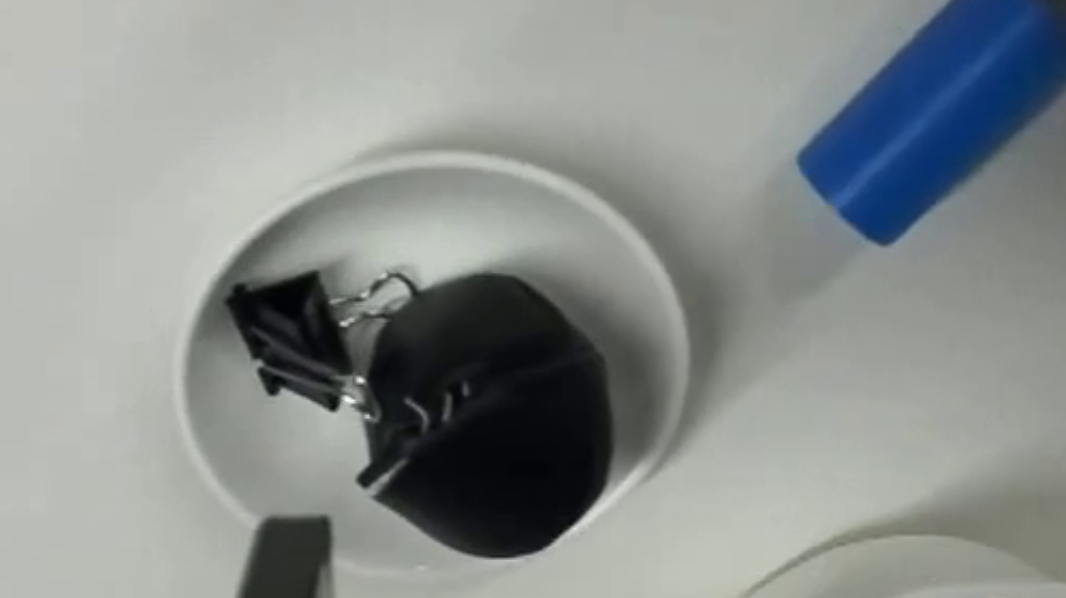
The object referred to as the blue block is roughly 5.9cm long.
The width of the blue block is 2.9cm.
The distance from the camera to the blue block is 32.6cm.
